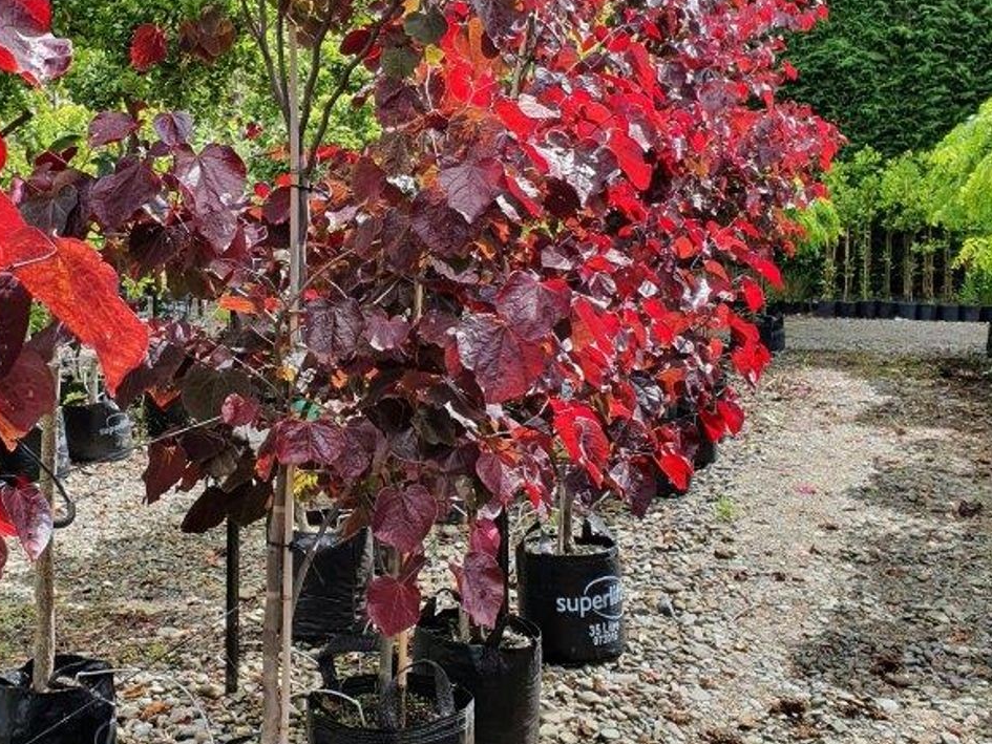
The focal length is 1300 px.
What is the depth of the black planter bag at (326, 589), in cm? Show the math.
Opposite edges: (319, 528), (319, 648)
Real size: about 37.3 cm
Apparent size = 648 - 528 = 120 px
Depth = focal length * real size / apparent size = 1300 * 37.3 / 120 = 404.1 cm
